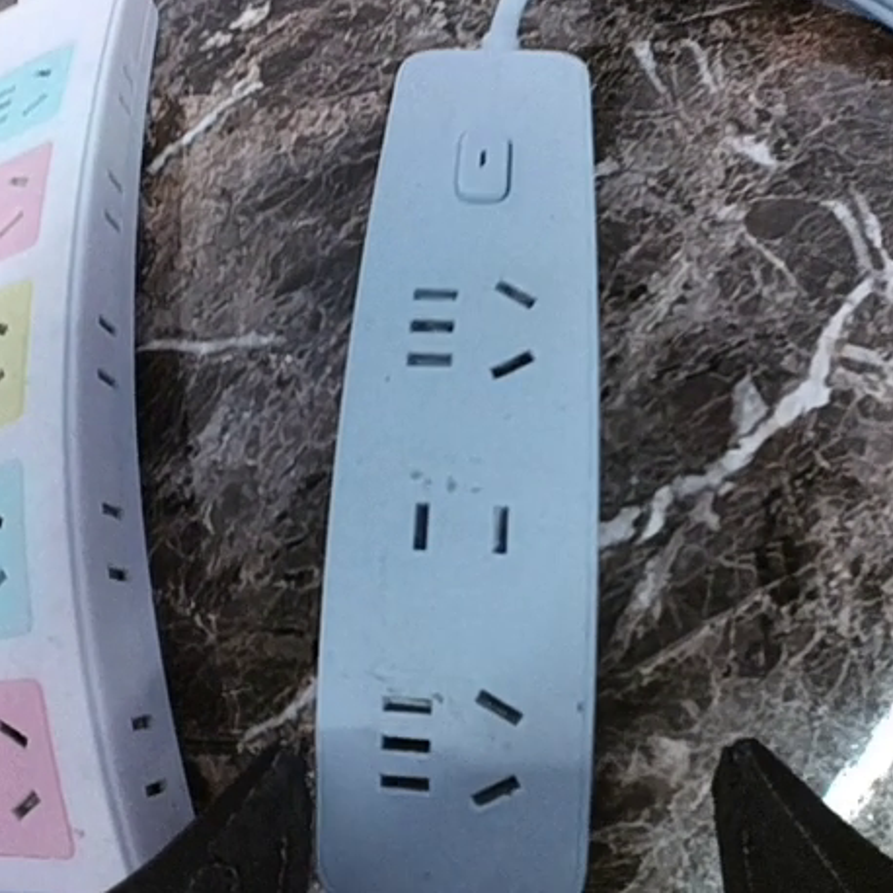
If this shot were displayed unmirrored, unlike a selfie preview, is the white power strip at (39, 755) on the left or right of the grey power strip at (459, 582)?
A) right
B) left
B
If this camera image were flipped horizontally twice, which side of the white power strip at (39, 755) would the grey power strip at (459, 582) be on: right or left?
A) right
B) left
A
